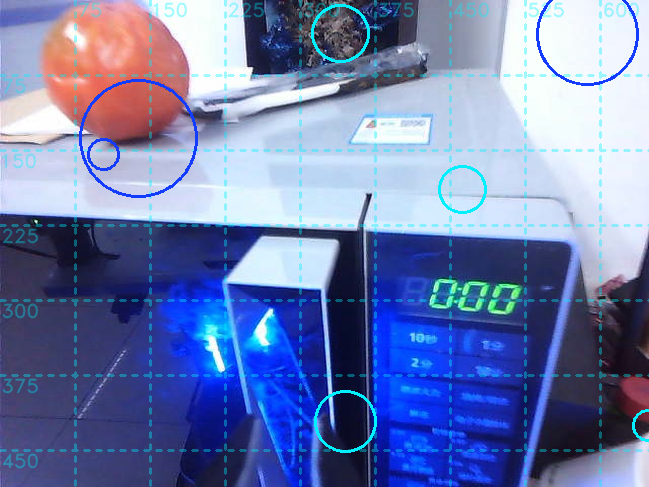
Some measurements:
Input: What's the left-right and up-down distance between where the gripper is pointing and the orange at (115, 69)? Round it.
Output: 4 inches left; 1 inch up.
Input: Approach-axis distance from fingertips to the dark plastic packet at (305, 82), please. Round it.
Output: Roughly 13 inches.
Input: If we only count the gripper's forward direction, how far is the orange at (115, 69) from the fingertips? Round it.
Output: Roughly 7 inches.
